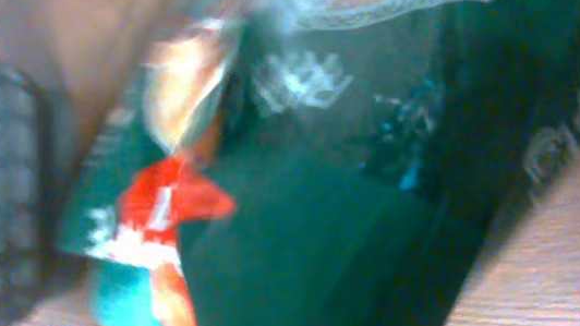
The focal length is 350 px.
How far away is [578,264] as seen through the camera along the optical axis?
165mm

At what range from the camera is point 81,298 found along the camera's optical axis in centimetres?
32.4

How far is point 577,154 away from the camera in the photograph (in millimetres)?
166

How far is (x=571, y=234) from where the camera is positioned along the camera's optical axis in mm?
166

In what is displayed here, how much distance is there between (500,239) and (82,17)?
41.3 centimetres

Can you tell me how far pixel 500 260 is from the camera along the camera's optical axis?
0.179 m

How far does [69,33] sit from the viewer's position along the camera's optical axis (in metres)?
0.366

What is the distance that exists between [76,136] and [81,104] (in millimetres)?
33

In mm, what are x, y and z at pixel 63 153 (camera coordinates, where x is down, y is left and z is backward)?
(-9, 217, -335)

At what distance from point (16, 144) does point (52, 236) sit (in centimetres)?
8.6

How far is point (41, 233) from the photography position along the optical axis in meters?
0.306

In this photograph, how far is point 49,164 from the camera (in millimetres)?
322

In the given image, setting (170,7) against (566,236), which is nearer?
(566,236)

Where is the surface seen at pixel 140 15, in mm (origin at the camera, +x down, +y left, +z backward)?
(-135, 137, -316)

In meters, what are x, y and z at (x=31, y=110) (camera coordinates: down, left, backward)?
(-0.048, 0.235, -0.315)

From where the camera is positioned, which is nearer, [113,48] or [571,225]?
[571,225]

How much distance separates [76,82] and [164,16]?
0.417 ft

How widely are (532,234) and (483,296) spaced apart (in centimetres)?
3.9

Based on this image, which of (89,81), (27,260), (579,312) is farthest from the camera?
(89,81)

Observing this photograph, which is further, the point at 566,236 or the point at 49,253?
the point at 49,253

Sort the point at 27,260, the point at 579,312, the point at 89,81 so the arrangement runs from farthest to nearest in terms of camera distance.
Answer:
the point at 89,81 > the point at 27,260 > the point at 579,312

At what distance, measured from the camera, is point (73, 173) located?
13.33 inches

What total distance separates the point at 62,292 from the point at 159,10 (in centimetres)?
27.9
